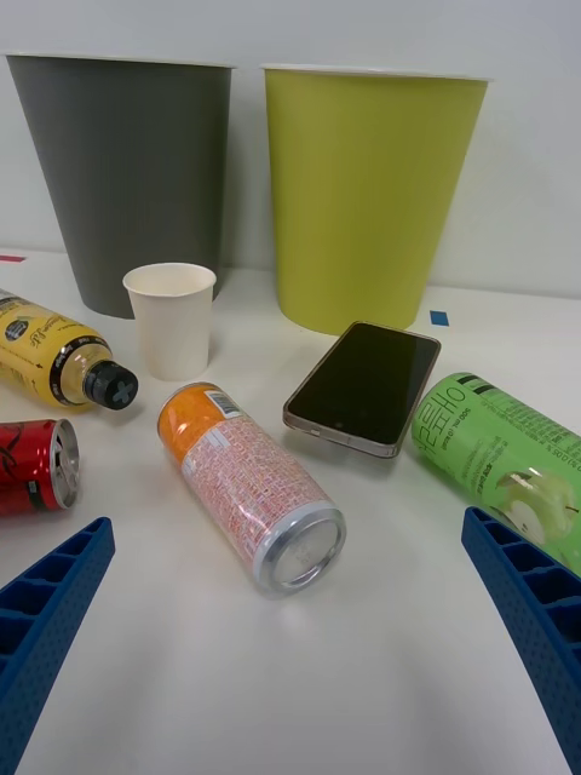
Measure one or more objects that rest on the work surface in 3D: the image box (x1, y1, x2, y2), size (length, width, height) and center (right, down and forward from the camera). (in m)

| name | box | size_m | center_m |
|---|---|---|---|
| orange and pink can | [157, 383, 346, 593] | [0.129, 0.047, 0.053] | [-0.032, 0.055, 0.269] |

